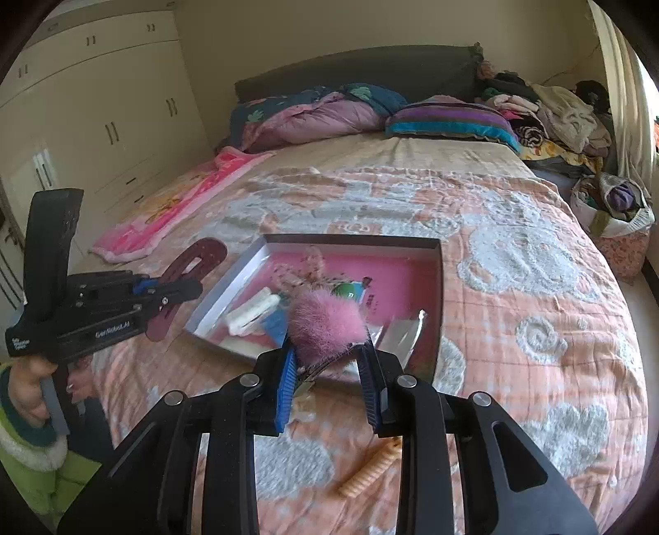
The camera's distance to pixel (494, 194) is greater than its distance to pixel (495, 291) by 20 centimeters.
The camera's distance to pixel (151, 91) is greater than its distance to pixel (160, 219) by 87 centimeters.
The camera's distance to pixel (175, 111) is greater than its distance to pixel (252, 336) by 168 centimeters.
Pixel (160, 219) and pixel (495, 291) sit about 97 centimeters from each other.
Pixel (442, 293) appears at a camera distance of 26 centimeters.
